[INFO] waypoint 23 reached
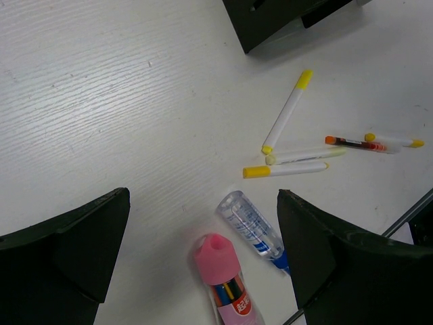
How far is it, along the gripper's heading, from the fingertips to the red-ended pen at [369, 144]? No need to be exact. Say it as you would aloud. eighteen centimetres
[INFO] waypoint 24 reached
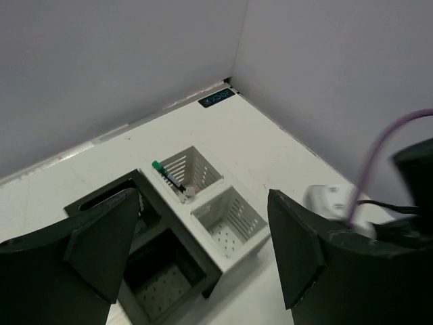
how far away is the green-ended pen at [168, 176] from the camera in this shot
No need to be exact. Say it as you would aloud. forty centimetres
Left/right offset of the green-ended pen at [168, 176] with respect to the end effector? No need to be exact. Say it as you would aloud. left by six centimetres
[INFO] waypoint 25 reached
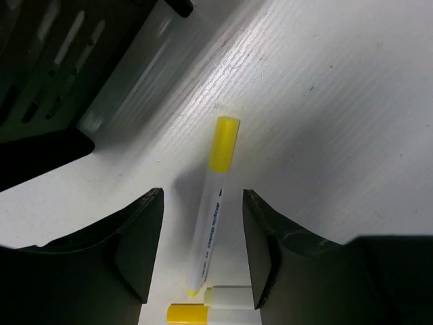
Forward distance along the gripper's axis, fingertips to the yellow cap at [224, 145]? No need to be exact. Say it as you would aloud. two centimetres
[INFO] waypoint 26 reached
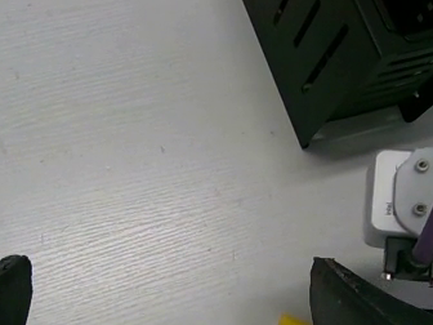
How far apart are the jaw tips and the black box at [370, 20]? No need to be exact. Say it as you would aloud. twenty-two centimetres
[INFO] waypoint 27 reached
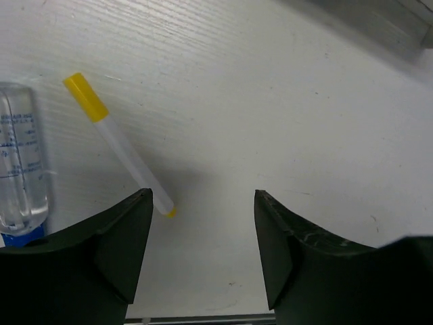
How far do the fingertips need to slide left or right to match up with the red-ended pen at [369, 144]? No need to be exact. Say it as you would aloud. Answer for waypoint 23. right by twenty-three centimetres
